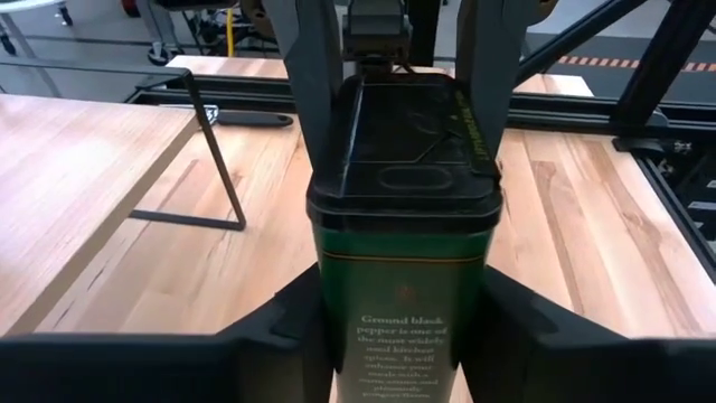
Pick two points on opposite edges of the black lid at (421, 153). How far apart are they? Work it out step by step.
Real size ≈ 3.0 cm
Opposite edges: (322, 153), (489, 153)
Apparent size = 489 - 322 = 167 px
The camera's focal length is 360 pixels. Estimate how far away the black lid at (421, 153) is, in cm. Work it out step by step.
Depth = focal length * real size / apparent size = 360 * 3.0 / 167 = 6.5 cm
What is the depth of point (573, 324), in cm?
6.2
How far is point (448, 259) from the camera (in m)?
0.061
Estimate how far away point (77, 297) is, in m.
0.340
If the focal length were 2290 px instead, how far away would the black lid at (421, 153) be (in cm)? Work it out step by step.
Depth = focal length * real size / apparent size = 2290 * 3.0 / 167 = 41.1 cm
